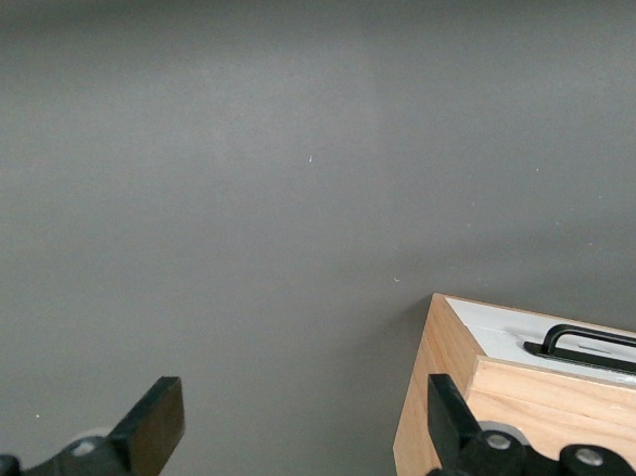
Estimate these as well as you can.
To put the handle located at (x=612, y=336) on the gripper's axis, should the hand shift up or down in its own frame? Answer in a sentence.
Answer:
You'd move down.
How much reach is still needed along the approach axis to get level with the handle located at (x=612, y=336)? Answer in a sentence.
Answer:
I'd say 26.0 centimetres.
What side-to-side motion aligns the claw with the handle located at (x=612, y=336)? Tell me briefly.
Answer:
29.7 centimetres right.
